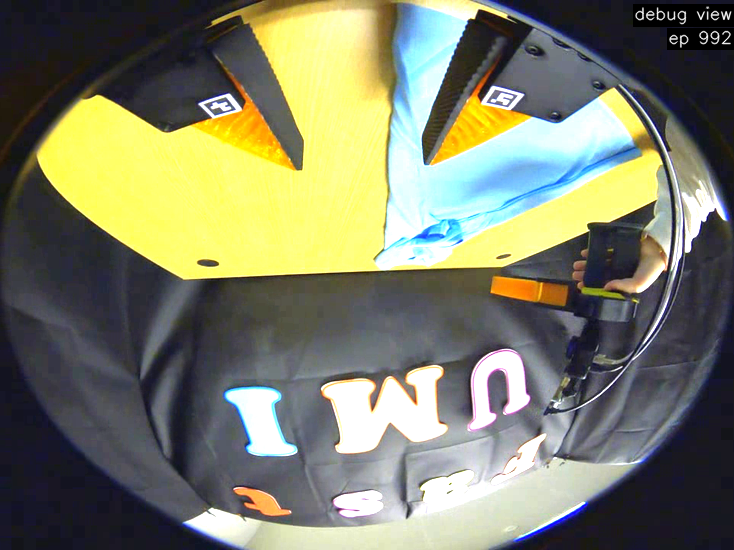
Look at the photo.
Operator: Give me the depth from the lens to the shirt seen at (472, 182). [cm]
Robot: About 29.0 cm
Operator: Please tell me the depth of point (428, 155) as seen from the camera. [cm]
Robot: About 12.6 cm
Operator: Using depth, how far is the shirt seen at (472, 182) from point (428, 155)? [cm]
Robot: About 20.7 cm
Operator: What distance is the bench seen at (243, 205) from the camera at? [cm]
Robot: About 28.8 cm
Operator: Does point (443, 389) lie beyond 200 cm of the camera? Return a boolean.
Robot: False
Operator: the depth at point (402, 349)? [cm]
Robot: About 67.5 cm
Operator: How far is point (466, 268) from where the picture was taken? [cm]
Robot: About 79.8 cm
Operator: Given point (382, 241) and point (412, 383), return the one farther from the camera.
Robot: Point (412, 383)
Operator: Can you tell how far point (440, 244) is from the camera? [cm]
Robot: About 41.6 cm
